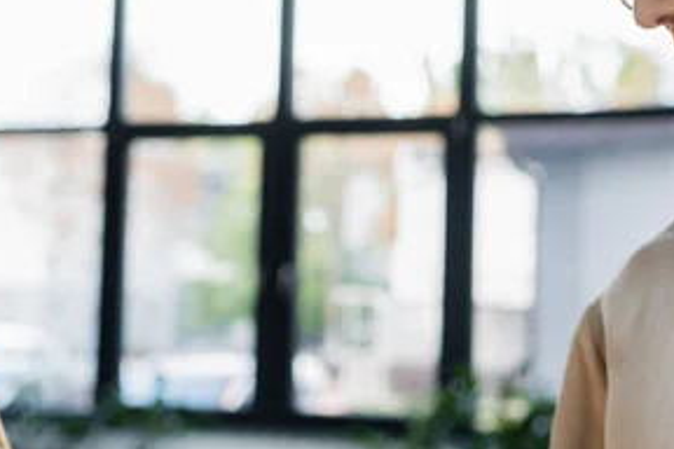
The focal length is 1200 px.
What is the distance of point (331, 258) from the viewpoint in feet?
15.1

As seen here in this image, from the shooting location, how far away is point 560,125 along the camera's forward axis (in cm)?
430

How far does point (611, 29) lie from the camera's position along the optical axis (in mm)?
4272

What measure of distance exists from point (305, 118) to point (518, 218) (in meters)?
0.92

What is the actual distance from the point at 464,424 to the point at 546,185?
0.93 metres

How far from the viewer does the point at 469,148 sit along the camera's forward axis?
14.4ft

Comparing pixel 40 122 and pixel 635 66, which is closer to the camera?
pixel 635 66

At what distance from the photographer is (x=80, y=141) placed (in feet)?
16.4

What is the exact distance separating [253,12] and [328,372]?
4.74ft

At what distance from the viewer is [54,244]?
5.02 metres

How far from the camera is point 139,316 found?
4.89 metres

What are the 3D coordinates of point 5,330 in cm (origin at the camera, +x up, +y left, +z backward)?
(-44, 136, -507)

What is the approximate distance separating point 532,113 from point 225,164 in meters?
1.24

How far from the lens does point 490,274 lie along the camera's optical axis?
4359 millimetres

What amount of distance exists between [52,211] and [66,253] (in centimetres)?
19

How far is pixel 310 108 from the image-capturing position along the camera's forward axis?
183 inches

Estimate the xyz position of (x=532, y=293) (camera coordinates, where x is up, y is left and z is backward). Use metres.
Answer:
(-0.25, -0.71, -4.32)

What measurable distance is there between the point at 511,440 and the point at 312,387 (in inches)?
37.9

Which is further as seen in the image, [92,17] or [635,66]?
[92,17]

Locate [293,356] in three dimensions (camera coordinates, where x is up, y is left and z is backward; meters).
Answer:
(-0.51, 0.16, -4.62)
